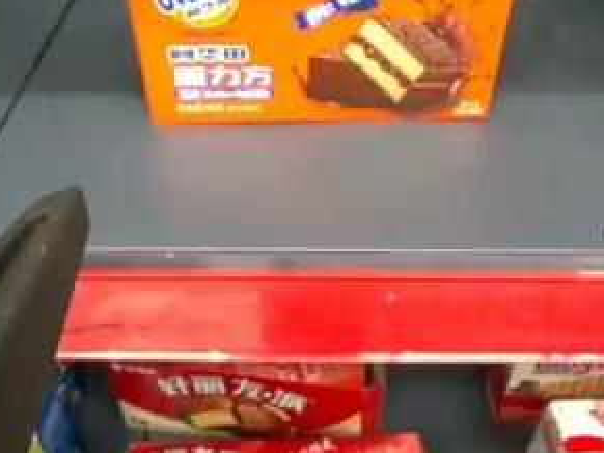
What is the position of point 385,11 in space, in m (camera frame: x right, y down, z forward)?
(0.039, -0.101, 0.319)

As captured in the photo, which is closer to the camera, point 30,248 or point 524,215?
point 30,248

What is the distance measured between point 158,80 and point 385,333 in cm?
16.8

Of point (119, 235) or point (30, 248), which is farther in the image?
point (119, 235)

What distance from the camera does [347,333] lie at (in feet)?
0.968

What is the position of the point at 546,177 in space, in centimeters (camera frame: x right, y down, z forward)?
(11.7, -2.3, 32.4)

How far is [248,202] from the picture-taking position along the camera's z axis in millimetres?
313

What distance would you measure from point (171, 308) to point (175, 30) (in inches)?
5.24

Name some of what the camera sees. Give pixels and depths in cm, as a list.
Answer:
- orange box (318, 11): 32.0 cm

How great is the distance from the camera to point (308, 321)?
29.3 centimetres

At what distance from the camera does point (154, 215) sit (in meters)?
0.306

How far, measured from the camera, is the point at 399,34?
0.327m

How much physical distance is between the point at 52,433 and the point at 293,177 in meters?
0.402

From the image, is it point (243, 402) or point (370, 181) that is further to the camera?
point (243, 402)

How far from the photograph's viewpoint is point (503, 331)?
292mm

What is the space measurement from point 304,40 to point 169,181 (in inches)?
3.71

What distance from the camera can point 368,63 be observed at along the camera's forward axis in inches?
13.25

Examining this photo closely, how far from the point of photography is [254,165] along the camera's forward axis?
0.332m
